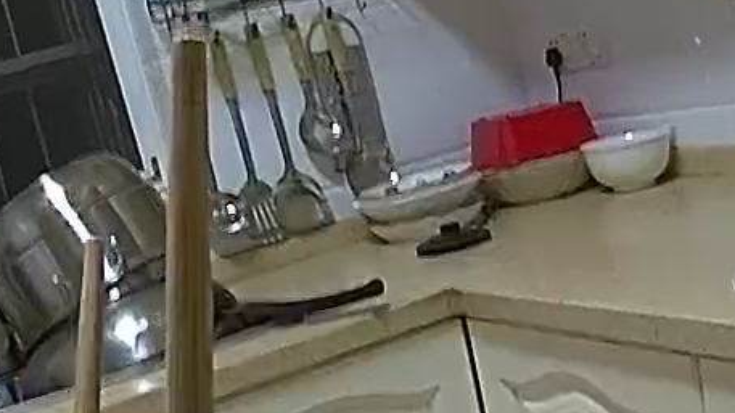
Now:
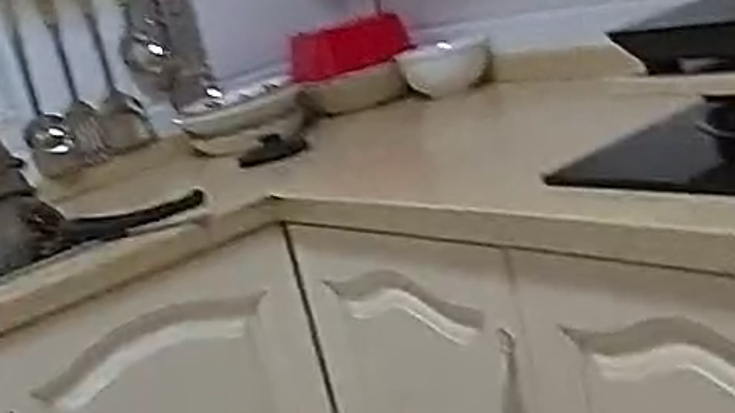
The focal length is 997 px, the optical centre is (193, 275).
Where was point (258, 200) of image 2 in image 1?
[437, 292]
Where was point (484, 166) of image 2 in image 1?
[670, 266]
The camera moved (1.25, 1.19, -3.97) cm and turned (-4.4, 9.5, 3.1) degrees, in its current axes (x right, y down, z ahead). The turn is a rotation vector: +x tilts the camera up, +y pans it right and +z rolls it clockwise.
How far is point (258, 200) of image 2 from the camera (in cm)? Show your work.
Match in image 1: (437, 292)
Lens distortion: small
Without the rotation = (437, 292) rotated by (4.4, -9.5, -3.1) degrees = (266, 207)
Parallax in x = 266 - 258 = 8 px, too small to triangulate
Depth ≈ 123.5 cm
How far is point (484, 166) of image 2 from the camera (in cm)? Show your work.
Match in image 1: (670, 266)
Lens distortion: too large to triangulate
Depth ≈ 105.0 cm
